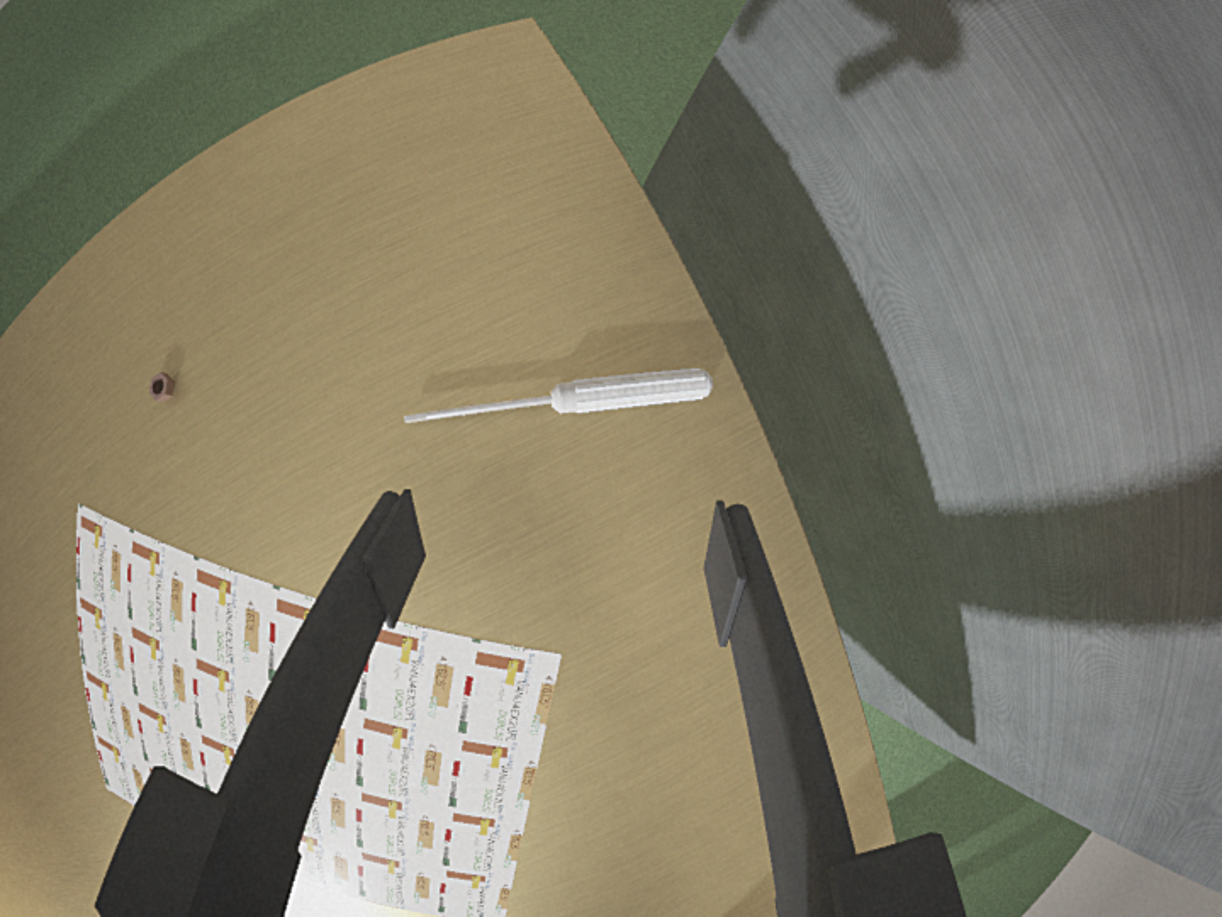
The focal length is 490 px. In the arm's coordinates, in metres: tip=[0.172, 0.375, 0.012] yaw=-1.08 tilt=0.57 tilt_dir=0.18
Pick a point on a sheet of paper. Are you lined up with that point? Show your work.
Sheet of paper: pixel (399, 748)
Spot straight below the gripper: (536, 499)
Gap right in the picture ≈ -0.070 m
Gap up in the picture ≈ -0.129 m
Picture right, in the arm's axes = (cos(yaw), sin(yaw)) = (cos(-1.08), sin(-1.08)) = (0.471, -0.882)
Picture up, in the arm's axes = (-sin(yaw), cos(yaw)) = (0.882, 0.471)
Move = gap right · picture right + gap up · picture up = -0.070 · (0.471, -0.882) + (-0.129) · (0.882, 0.471) = (-0.147, 0.001) m
New position = tip + move = (0.172, 0.375) + (-0.147, 0.001) = (0.025, 0.376) m
Length of the move = √((-0.147)² + 0.001²) = 0.147 m
Lined up (within 0.02 m)? 0.147 ≥ 0.02, so no
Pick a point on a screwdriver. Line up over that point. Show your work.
Screwdriver: pixel (599, 394)
Spot straight below the gripper: (536, 499)
Gap right in the picture ≈ 0.025 m
Gap up in the picture ≈ 0.046 m
Picture right, in the arm's axes = (cos(yaw), sin(yaw)) = (cos(-1.08), sin(-1.08)) = (0.471, -0.882)
Picture up, in the arm's axes = (-sin(yaw), cos(yaw)) = (0.882, 0.471)
Move = gap right · picture right + gap up · picture up = 0.025 · (0.471, -0.882) + 0.046 · (0.882, 0.471) = (0.052, 0.000) m
New position = tip + move = (0.172, 0.375) + (0.052, 0.000) = (0.224, 0.375) m
Length of the move = √(0.052² + 0.000²) = 0.052 m
Lined up already (within 0.02 m)? 0.052 ≥ 0.02, so no
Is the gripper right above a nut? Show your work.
Nut: pixel (156, 384)
Spot straight below the gripper: (536, 499)
Gap right in the picture ≈ -0.206 m
Gap up in the picture ≈ 0.049 m
Picture right, in the arm's axes = (cos(yaw), sin(yaw)) = (cos(-1.08), sin(-1.08)) = (0.471, -0.882)
Picture up, in the arm's axes = (-sin(yaw), cos(yaw)) = (0.882, 0.471)
Move = gap right · picture right + gap up · picture up = -0.206 · (0.471, -0.882) + 0.049 · (0.882, 0.471) = (-0.054, 0.205) m
New position = tip + move = (0.172, 0.375) + (-0.054, 0.205) = (0.118, 0.580) m
Length of the move = √((-0.054)² + 0.205²) = 0.212 m
Lined up (within 0.02 m)? 0.212 ≥ 0.02, so no
